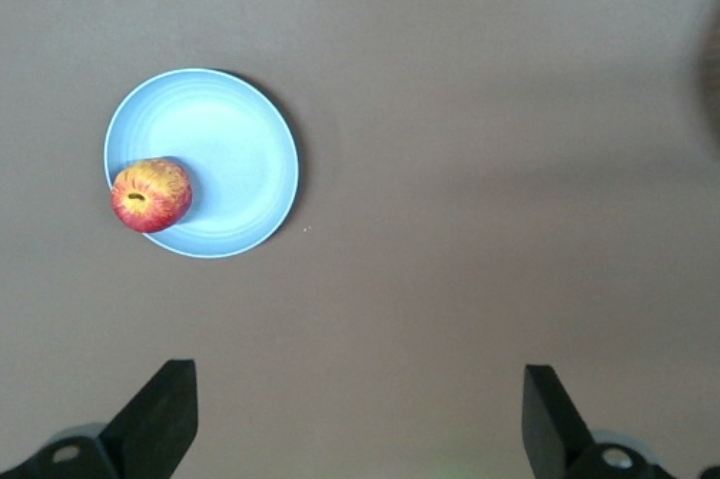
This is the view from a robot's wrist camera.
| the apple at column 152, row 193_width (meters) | 0.07 |
